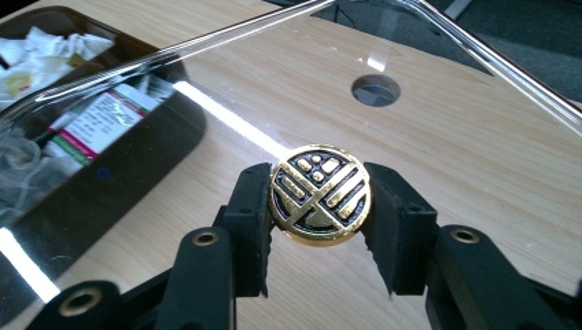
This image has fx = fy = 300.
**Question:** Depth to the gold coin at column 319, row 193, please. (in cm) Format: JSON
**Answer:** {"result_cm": 9.0}

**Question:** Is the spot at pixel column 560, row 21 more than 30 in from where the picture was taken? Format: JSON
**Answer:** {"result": true}

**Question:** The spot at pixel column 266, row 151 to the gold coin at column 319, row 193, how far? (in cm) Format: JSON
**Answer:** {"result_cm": 18.8}

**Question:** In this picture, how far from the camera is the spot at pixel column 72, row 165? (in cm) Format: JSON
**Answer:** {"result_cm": 21.6}

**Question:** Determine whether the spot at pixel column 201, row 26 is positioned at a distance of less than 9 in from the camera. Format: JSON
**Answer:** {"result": false}

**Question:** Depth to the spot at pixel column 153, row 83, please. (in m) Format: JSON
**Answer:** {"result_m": 0.276}

